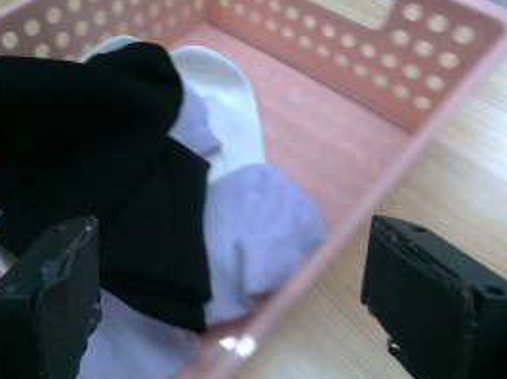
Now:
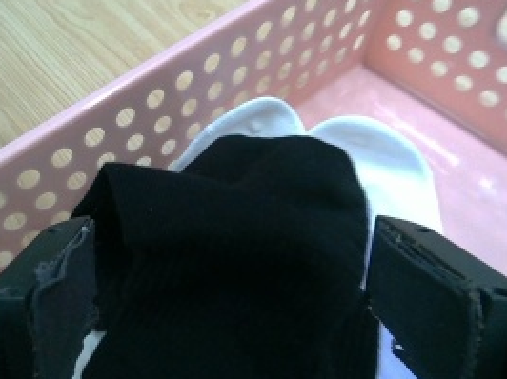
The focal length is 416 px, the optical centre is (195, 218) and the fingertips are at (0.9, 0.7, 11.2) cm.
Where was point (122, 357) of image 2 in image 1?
[18, 212]
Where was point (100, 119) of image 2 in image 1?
out of view
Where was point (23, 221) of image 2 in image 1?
out of view
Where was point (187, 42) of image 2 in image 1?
out of view
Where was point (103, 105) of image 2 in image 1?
out of view
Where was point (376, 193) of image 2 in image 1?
[212, 102]
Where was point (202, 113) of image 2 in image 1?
[74, 46]
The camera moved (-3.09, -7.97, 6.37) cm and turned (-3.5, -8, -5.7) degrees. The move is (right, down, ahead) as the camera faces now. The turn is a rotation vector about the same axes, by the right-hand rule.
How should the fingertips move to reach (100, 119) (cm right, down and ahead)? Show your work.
Same point in image 1: out of view, so can't triangulate
Depth by eye ≈ 16.1 cm
Right of the camera = (x - centre x) · depth / focal length = (100 - 195) · 16.1 / 416 = -3.7 cm
Down from the camera = (y - centre y) · depth / focal length = (119 - 218) · 16.1 / 416 = -3.8 cm
Offset = (right, down, depth) - fingertips = (-3.7, -3.8, 16.1) - (0.9, 0.7, 11.2) = (-4.6, -4.5, 4.9) cm
If I closed now, would that point be between the fingertips? no
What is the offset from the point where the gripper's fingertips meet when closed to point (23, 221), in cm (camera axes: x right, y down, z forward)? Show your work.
Same point in image 1: out of view, so can't triangulate
Depth by eye ≈ 17.2 cm
Right of the camera = (x - centre x) · depth / focal length = (23 - 195) · 17.2 / 416 = -7.1 cm
Down from the camera = (y - centre y) · depth / focal length = (221 - 218) · 17.2 / 416 = 0.1 cm
Offset = (right, down, depth) - fingertips = (-7.1, 0.1, 17.2) - (0.9, 0.7, 11.2) = (-8.0, -0.6, 6.0) cm
If I closed now, would that point be between the fingertips? no
